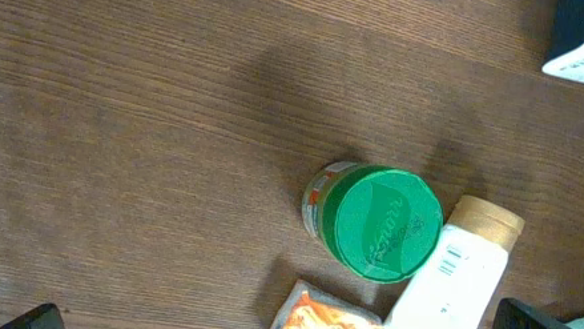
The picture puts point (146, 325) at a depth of 30 centimeters.
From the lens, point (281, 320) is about 31 centimeters away.
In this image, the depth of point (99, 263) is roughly 29 centimeters.
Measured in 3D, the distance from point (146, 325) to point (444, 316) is 21 centimeters.
